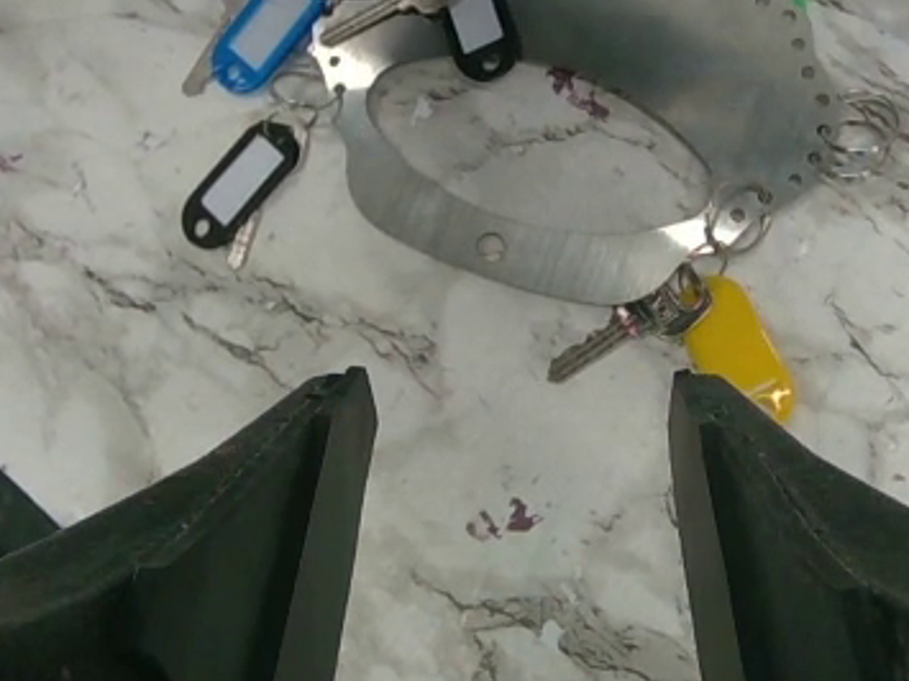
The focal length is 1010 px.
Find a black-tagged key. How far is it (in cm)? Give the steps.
Location: (265, 157)
Edges: (190, 242), (289, 127)
Size in pixels = sqrt((289 - 190)^2 + (242 - 127)^2) = 152 px
True size ≈ 5.0 cm
Distance = focal length * true size / size in pixels = 1010 * 5.0 / 152 = 33.2 cm
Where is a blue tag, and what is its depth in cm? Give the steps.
Location: (280, 16)
Edges: (238, 15), (291, 56)
Size in pixels = sqrt((291 - 238)^2 + (56 - 15)^2) = 67 px
True size ≈ 2.3 cm
Distance = focal length * true size / size in pixels = 1010 * 2.3 / 67 = 34.7 cm
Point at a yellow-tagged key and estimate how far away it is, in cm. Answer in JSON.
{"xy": [731, 344], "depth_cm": 28.9}
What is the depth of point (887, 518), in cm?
8.8
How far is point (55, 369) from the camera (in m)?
0.33
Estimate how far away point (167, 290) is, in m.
0.33
